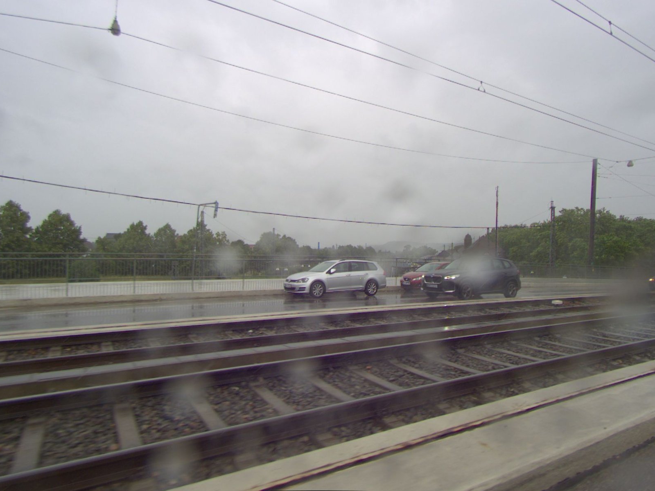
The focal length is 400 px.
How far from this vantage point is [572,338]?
709 centimetres

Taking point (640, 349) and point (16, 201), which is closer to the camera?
point (640, 349)

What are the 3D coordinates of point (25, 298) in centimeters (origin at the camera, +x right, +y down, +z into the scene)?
(-937, 158, 1232)

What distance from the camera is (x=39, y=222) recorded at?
2671 inches

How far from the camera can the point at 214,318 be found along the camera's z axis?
824cm

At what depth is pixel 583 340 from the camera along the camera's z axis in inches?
275

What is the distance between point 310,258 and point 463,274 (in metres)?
9.82

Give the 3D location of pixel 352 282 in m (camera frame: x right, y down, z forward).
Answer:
(1.03, 1.45, 16.56)

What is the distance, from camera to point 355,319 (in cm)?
876

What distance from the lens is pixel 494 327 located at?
25.7ft

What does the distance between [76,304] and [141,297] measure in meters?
1.97

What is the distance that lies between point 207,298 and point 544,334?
1158 centimetres

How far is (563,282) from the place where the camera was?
28.4 m

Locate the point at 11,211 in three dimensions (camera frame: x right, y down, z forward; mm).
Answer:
(-47985, -4978, 60409)

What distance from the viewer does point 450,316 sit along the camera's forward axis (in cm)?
863

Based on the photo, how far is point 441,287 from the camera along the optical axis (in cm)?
1579

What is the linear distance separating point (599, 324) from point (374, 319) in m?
4.64

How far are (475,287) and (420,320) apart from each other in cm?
801

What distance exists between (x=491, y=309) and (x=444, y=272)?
4838 mm

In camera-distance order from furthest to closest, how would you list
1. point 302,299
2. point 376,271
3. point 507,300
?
point 376,271 > point 302,299 > point 507,300

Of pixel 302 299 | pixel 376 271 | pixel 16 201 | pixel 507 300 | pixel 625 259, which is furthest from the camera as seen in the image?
pixel 16 201

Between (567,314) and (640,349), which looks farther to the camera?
(567,314)

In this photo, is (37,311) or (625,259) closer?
(37,311)
